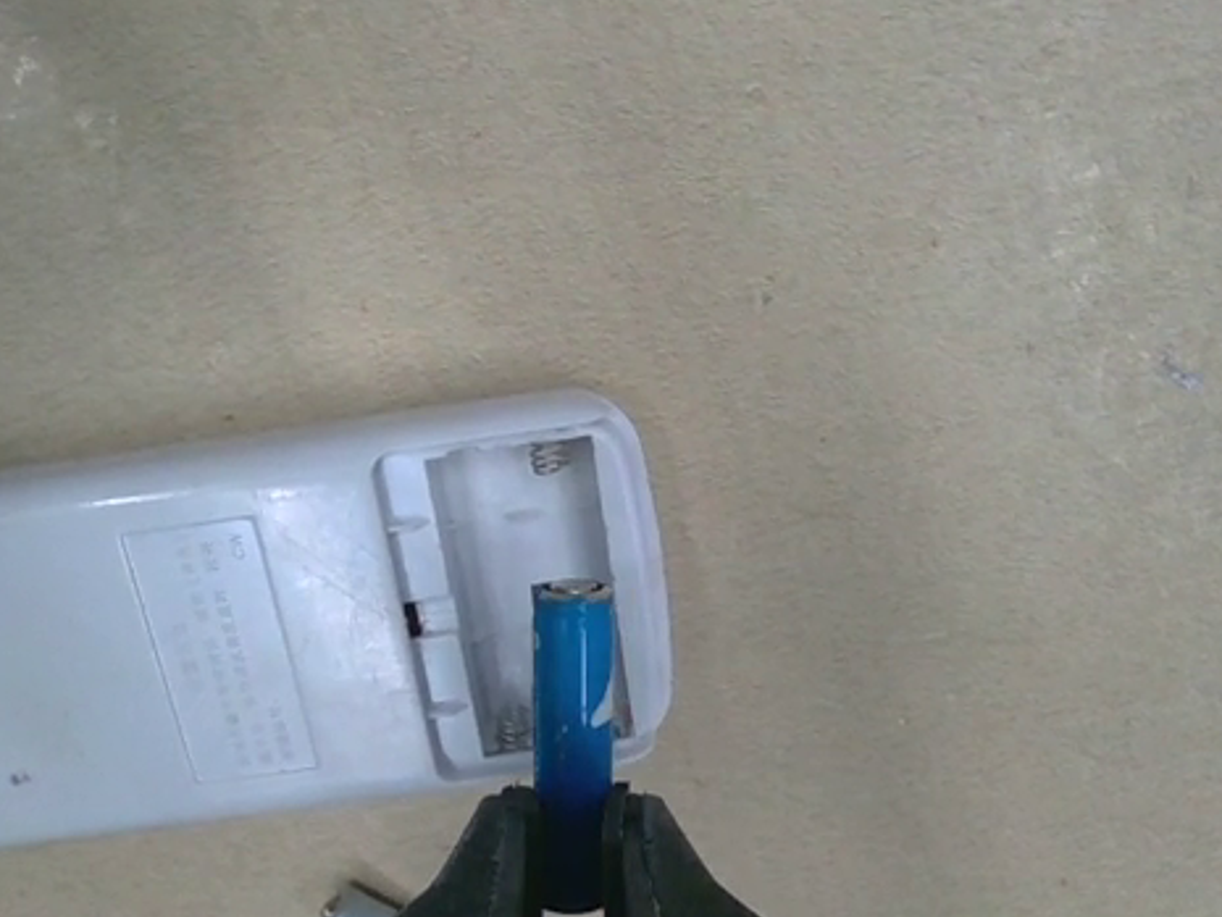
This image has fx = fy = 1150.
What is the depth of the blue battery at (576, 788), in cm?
13.3
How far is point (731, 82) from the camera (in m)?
0.146
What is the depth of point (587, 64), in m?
0.145
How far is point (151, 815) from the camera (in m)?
0.163
